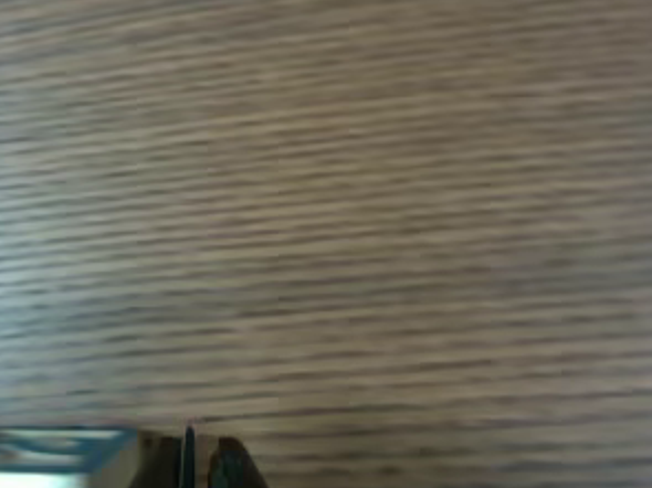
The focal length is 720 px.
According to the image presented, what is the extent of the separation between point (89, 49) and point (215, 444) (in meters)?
0.074

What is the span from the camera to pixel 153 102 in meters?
0.124

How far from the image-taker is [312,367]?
122 millimetres

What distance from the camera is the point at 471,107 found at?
0.408ft

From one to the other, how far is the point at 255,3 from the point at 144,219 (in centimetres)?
4.3

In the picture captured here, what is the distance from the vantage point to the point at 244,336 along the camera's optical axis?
12.2 cm

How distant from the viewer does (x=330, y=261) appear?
0.123m

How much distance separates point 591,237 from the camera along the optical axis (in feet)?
0.403

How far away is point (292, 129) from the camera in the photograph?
0.407 ft

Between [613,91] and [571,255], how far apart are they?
0.091 ft

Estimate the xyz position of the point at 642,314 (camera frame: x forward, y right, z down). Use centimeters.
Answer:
(12.2, 4.8, 1.1)

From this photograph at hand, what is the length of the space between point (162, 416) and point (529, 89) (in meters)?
0.082

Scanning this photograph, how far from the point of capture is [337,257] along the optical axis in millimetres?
123

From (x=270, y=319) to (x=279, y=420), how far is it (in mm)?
17

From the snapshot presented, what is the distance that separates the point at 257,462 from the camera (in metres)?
0.121

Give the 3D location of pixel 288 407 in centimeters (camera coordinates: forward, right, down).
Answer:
(12.1, -0.7, 2.7)

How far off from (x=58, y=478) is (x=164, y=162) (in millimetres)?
56

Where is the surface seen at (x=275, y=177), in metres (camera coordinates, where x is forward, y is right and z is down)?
(0.124, -0.009, -0.011)
